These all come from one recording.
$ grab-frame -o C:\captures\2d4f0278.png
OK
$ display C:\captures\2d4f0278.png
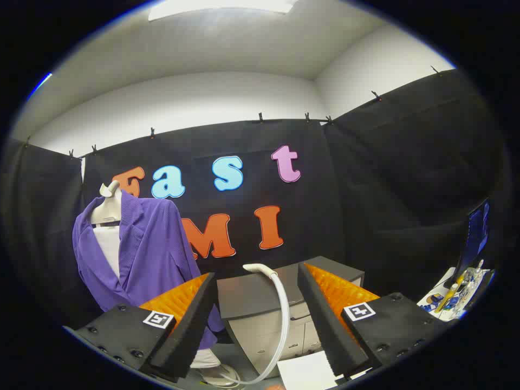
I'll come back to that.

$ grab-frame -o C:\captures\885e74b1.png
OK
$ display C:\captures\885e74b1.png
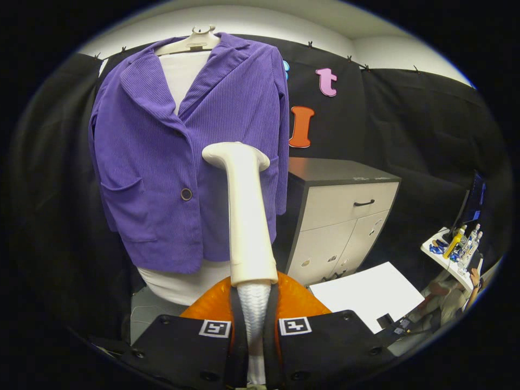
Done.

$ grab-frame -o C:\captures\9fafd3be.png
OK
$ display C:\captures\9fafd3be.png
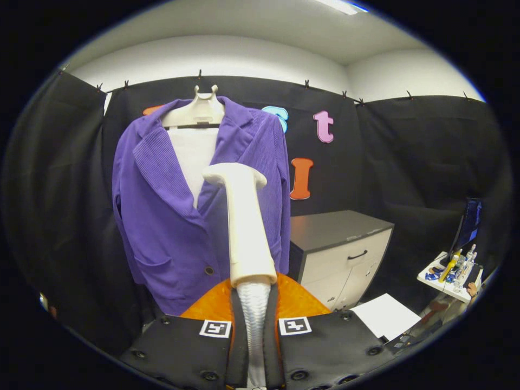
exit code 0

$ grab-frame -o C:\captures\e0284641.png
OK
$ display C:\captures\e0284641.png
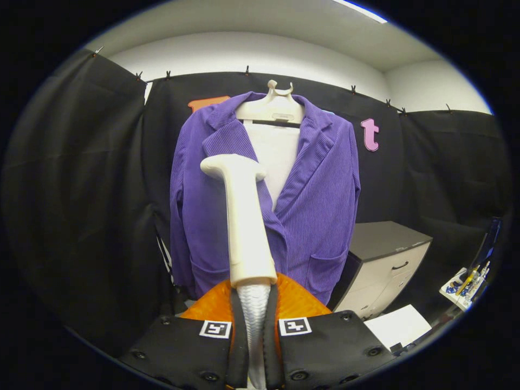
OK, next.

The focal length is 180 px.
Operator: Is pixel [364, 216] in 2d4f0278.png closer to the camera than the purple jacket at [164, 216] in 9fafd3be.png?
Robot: no
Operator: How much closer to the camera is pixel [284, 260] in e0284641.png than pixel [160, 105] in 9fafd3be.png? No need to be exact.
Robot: 56 centimeters
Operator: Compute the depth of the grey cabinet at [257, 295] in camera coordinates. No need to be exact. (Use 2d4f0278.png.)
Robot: 55 centimeters
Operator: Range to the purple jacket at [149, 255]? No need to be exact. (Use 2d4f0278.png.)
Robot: 40 centimeters
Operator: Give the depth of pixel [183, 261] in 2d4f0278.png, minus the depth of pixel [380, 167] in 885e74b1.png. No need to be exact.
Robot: -79 centimeters
